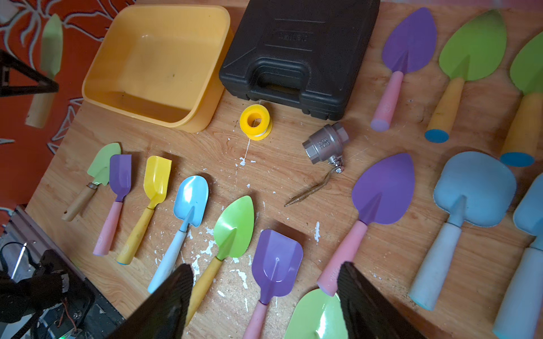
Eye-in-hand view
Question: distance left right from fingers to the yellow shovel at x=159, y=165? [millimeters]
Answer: 226 millimeters to the left

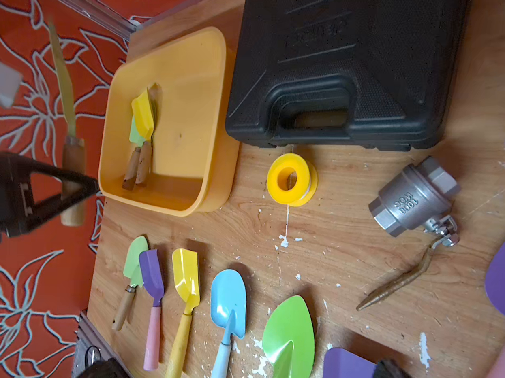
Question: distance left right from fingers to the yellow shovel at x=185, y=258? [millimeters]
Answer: 100 millimeters to the left

